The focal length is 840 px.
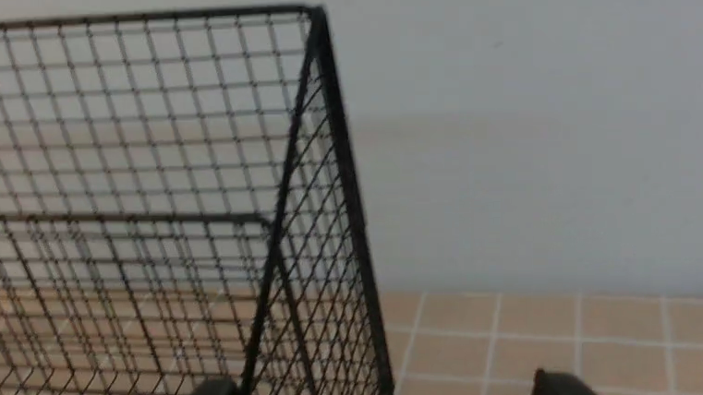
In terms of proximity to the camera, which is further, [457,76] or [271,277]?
[457,76]

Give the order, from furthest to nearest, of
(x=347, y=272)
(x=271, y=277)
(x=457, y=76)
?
(x=457, y=76), (x=347, y=272), (x=271, y=277)

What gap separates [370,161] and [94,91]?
0.169 metres

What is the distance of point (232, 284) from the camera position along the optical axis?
59.4cm

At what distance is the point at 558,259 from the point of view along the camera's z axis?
53.5 centimetres

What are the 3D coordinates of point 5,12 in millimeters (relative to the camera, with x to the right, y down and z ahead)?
(-206, -110, 507)

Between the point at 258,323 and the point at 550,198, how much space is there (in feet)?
0.987

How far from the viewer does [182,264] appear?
600mm

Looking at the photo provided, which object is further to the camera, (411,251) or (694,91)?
(411,251)

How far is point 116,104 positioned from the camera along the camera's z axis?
0.517 metres

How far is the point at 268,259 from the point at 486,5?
9.56 inches

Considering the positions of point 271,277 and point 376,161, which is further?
point 376,161

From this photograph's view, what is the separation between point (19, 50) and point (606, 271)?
38.7 cm

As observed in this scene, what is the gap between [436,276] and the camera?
564 mm

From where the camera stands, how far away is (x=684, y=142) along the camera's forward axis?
18.70 inches

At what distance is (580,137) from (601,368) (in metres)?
0.133

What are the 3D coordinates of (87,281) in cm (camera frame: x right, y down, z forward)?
(-19.7, 6.3, 62.6)

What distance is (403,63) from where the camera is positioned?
19.03 inches

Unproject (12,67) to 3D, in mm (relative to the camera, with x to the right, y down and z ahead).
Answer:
(-203, -78, 509)

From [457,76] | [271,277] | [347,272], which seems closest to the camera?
[271,277]

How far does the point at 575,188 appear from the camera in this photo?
0.506 meters

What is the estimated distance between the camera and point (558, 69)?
46.7 cm

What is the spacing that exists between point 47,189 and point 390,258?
9.41 inches
